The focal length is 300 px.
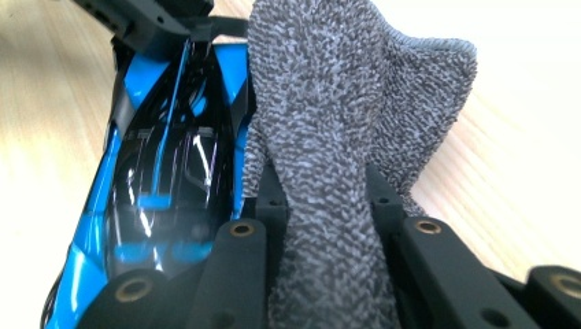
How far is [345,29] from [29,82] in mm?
180

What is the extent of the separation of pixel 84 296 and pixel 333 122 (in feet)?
0.302

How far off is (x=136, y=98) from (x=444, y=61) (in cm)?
11.7

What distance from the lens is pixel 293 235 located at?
0.225 ft

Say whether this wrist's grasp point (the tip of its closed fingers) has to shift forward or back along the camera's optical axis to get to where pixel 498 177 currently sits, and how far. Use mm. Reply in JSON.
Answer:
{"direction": "forward", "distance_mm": 24}

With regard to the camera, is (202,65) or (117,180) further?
(202,65)

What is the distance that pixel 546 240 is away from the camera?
0.124 meters

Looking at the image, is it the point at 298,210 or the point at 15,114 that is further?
the point at 15,114

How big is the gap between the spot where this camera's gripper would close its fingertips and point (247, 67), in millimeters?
55

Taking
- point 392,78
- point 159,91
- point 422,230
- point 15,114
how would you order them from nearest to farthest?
point 422,230 < point 392,78 < point 159,91 < point 15,114

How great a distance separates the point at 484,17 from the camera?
180mm

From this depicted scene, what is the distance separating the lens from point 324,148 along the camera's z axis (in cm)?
7.7

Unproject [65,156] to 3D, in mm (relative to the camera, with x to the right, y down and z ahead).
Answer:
(-109, -3, 144)

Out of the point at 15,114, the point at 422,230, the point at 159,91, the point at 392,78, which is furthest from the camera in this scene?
the point at 15,114

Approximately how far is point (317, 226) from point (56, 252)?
121mm

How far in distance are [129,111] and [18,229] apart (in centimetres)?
7.3

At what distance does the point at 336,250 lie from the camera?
0.212 feet

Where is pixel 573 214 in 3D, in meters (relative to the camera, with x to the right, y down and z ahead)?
(0.123, 0.022, 0.128)

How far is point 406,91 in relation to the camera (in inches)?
3.78

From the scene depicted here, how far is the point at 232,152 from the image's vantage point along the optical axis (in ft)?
0.328

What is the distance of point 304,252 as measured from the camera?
0.215 ft

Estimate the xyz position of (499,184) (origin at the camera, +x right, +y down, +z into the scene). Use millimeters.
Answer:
(95, 9, 135)

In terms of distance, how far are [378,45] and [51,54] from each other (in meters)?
0.189

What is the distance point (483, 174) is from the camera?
0.137 m

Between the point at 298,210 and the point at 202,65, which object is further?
the point at 202,65

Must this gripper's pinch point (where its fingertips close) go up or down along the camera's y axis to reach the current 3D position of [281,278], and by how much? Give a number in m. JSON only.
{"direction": "down", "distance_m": 0.018}

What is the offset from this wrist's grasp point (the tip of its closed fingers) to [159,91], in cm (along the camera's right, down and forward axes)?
(-6.3, -3.7, 1.0)
